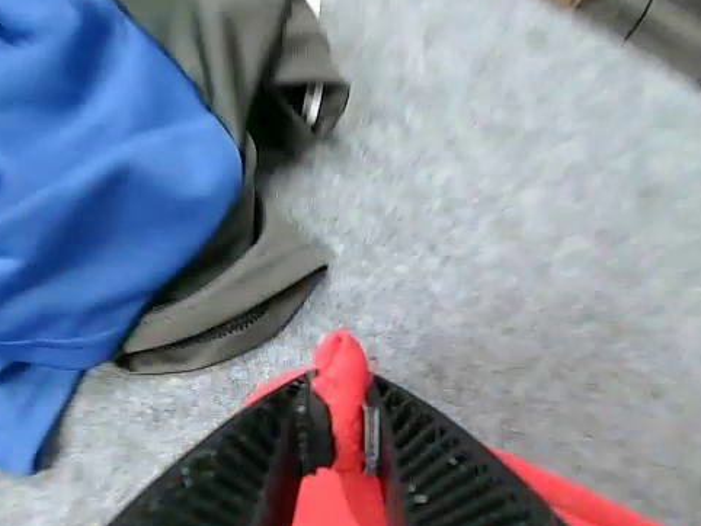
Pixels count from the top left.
Q: Which has more distance from the camera: the surface at [498, 523] or the surface at [530, 384]?
A: The surface at [530, 384]
Q: Which object, the surface at [514, 265] or the surface at [12, 154], has more distance to the camera?
A: The surface at [514, 265]
Q: Estimate the camera's range to the surface at [458, 64].
A: 35cm
